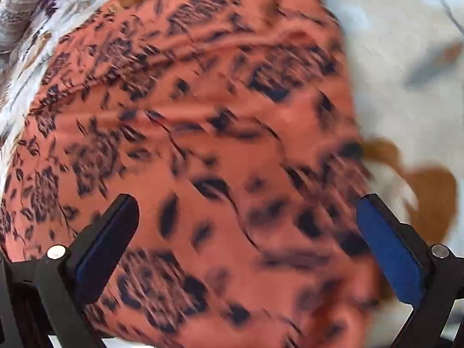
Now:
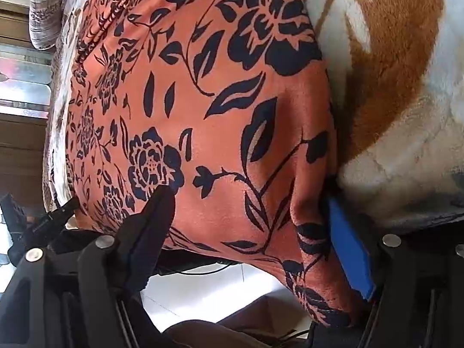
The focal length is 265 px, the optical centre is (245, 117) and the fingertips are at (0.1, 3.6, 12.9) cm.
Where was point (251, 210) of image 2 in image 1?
[290, 345]
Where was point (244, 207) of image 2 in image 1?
[282, 342]
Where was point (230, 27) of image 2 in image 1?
[299, 197]
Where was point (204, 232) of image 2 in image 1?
out of view
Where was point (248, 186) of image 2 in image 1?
[295, 330]
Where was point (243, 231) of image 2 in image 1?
out of view
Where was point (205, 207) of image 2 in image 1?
[231, 335]
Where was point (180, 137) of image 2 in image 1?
[211, 275]
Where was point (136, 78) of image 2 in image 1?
[146, 187]
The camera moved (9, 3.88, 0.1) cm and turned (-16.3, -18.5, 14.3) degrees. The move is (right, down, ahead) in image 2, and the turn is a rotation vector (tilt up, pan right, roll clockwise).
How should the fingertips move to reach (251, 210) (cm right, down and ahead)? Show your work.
Match in image 1: (290, 345)
Lens distortion: too large to triangulate
Depth by eye: about 12.3 cm
Right of the camera: about 0.3 cm
Down from the camera: about 4.5 cm
From the fingertips = (right, down, depth) - fingertips = (0.3, 4.5, 12.3) - (0.1, 3.6, 12.9) = (0.2, 0.9, -0.6) cm
Between the fingers? yes
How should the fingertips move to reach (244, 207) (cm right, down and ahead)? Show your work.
Match in image 1: (282, 342)
Lens distortion: too large to triangulate
Depth by eye: about 12.5 cm
Right of the camera: about 0.0 cm
Down from the camera: about 4.4 cm
From the fingertips = (right, down, depth) - fingertips = (0.0, 4.4, 12.5) - (0.1, 3.6, 12.9) = (-0.1, 0.8, -0.4) cm
Between the fingers? yes
